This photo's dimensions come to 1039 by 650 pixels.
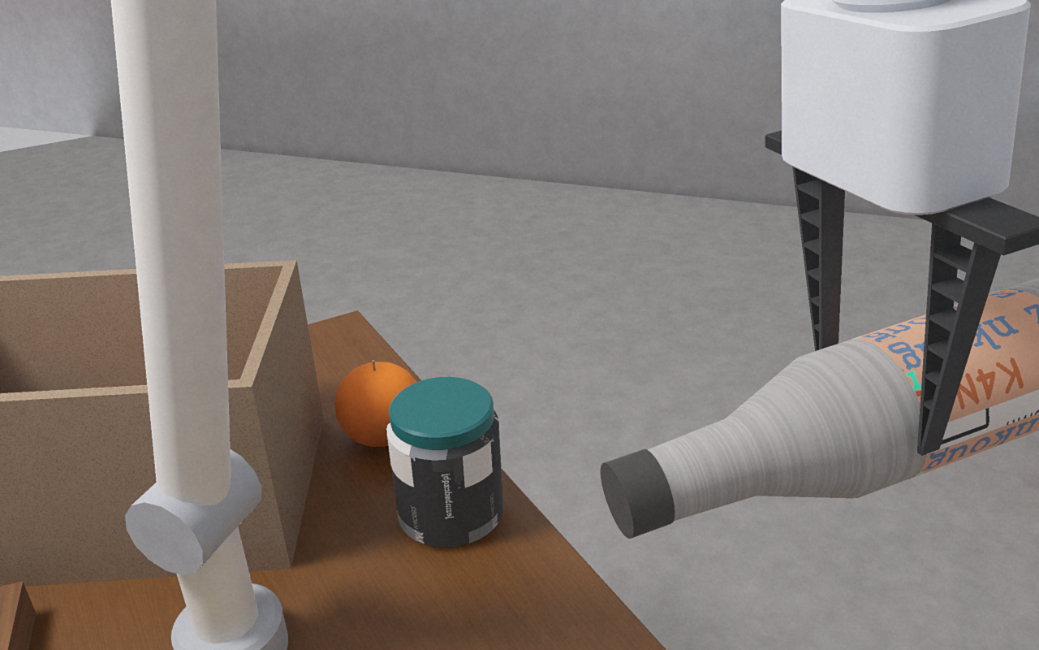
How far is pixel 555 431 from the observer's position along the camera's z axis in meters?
2.332

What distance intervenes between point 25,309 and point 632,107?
3075 mm

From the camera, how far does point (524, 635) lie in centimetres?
63.6

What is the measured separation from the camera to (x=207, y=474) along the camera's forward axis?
0.526 metres

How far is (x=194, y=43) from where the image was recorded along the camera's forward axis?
1.278ft

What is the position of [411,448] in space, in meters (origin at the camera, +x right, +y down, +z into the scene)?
(-0.080, 0.092, 0.671)

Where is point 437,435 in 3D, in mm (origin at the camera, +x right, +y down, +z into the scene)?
(-60, 81, 659)

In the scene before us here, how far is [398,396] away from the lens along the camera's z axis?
0.703 metres

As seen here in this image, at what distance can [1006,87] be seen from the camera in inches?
10.61

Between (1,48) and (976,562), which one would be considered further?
(1,48)

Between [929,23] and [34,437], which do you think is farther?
[34,437]

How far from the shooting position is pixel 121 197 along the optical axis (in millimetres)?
3883

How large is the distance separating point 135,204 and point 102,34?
4513mm

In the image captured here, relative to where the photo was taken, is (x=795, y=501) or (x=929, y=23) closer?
(x=929, y=23)

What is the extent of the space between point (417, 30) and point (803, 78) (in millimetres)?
3675

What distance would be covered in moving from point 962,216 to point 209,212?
0.331 metres

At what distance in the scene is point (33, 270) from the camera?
3.272 m
